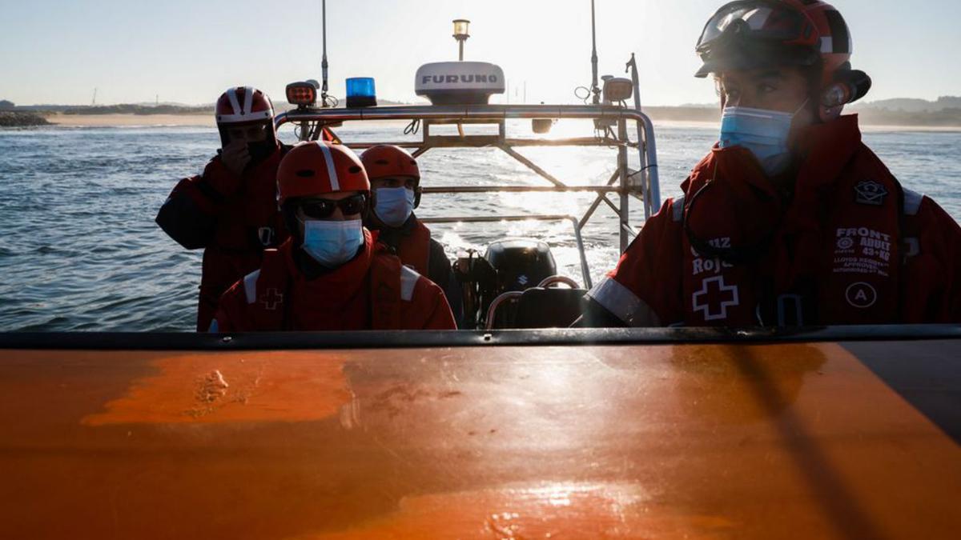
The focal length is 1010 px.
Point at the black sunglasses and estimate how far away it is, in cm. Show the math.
Position in the image: (330, 205)
Edge pixels: (301, 210), (366, 203)
Size in pixels = sqrt((366 - 301)^2 + (210 - 203)^2) = 65 px
Actual size: about 13.8 cm
Depth = focal length * actual size / size in pixels = 1010 * 13.8 / 65 = 214.4 cm
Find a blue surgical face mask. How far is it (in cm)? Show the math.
Position in the image: (759, 134)
Edge pixels: (721, 114), (790, 151)
Size in pixels = sqrt((790 - 721)^2 + (151 - 114)^2) = 78 px
Actual size: about 13.9 cm
Depth = focal length * actual size / size in pixels = 1010 * 13.9 / 78 = 180.0 cm
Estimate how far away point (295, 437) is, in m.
1.240
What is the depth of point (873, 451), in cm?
120.1
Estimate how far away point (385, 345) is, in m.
1.438
